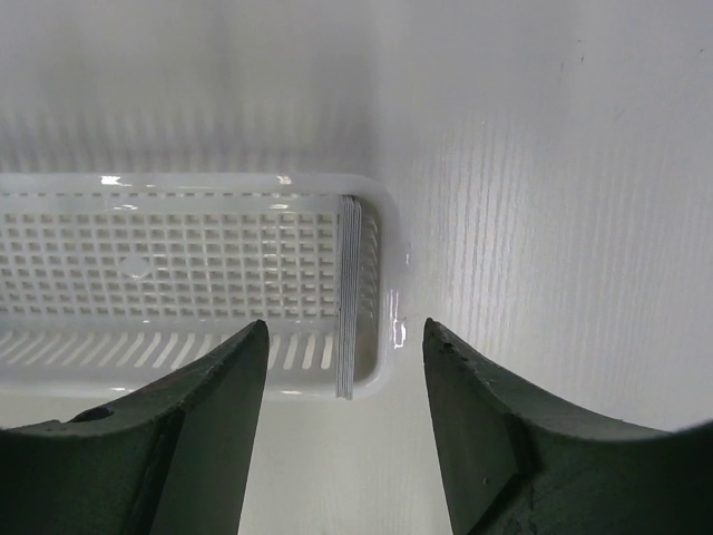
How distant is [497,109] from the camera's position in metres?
0.201

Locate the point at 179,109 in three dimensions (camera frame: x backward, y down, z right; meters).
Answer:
(-0.204, -0.076, -0.083)

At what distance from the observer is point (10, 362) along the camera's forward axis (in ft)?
0.742

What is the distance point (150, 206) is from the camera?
20.7 centimetres

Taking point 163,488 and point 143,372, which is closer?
point 163,488

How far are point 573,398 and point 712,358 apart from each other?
78 millimetres

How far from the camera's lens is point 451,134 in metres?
0.205

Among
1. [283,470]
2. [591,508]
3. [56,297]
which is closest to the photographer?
[591,508]

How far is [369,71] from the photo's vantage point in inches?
7.77

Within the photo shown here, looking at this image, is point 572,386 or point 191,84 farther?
point 572,386

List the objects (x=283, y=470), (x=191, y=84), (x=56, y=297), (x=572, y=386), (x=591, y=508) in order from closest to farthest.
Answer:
(x=591, y=508), (x=191, y=84), (x=56, y=297), (x=572, y=386), (x=283, y=470)

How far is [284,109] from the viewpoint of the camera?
203 millimetres

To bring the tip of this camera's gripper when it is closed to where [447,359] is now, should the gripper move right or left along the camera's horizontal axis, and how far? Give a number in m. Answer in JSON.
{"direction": "right", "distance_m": 0.027}

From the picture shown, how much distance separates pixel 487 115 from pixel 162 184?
6.22 inches

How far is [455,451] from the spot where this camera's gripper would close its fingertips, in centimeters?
5.7

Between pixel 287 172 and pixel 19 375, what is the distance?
0.567 feet

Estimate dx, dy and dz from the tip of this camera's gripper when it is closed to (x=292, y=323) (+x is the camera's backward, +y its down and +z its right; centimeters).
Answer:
(-7.7, 0.7, -2.9)

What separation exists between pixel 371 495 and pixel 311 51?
0.260 metres

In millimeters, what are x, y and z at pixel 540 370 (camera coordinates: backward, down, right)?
(-247, 56, 105)

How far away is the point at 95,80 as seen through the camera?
0.202 metres

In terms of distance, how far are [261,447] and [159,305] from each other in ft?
0.363

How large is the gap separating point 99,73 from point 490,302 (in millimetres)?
222

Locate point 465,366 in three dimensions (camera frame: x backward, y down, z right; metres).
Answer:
(-0.102, 0.022, 0.026)

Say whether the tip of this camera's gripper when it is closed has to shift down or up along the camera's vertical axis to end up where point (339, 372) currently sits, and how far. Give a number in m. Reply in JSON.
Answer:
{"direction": "down", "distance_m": 0.031}

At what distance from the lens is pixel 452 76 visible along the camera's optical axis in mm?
197

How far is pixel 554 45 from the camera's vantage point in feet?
0.629

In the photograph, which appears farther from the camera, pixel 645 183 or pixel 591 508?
pixel 645 183
